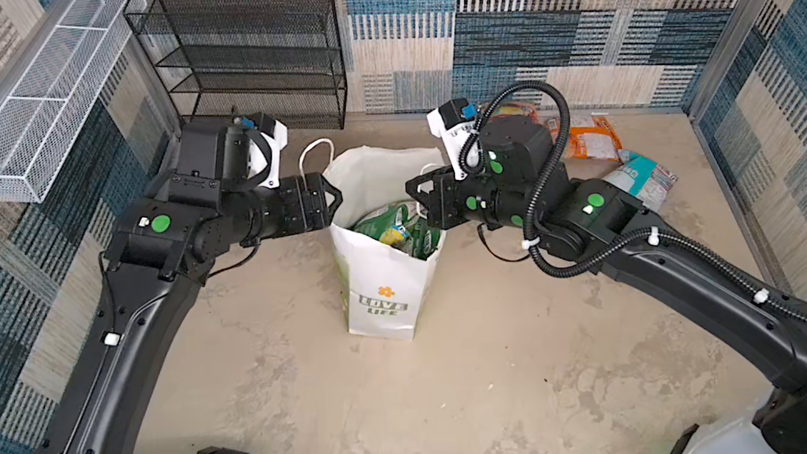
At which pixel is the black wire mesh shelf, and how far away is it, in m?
(241, 47), 1.129 m
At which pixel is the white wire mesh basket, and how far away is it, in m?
(19, 156), 0.711 m
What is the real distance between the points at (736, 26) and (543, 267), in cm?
84.4
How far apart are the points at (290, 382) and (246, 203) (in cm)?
42.5
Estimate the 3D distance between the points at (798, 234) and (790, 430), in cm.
62.9
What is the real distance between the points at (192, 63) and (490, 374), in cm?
83.3
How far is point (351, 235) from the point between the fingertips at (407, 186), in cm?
10.3
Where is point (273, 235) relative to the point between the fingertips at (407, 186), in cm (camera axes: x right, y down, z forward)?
-15.2, 5.4, -9.6
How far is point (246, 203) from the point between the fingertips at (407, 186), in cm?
22.7
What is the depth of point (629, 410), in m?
0.836
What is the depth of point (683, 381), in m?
0.864
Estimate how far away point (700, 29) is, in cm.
112.6
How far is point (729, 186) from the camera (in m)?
1.165
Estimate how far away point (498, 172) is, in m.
0.556
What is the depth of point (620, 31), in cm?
113.7
